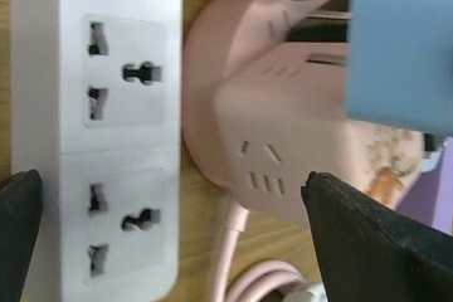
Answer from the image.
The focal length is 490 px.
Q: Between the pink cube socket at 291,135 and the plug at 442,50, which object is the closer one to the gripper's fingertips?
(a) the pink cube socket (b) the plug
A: a
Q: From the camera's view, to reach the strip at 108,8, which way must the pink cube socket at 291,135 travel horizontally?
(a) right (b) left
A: b
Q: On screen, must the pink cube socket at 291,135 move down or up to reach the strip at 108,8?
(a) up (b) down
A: a
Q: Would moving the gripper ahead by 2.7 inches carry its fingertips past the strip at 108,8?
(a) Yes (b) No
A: a
